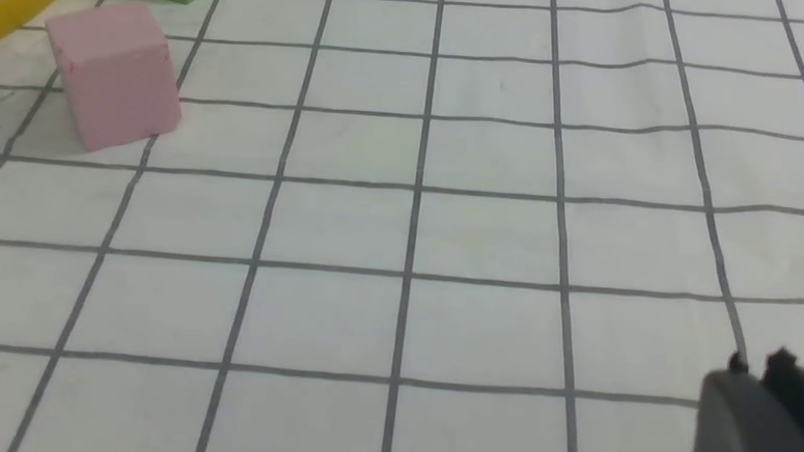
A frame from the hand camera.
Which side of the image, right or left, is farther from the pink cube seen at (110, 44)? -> right
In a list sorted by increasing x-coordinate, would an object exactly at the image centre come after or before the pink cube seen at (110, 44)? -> after
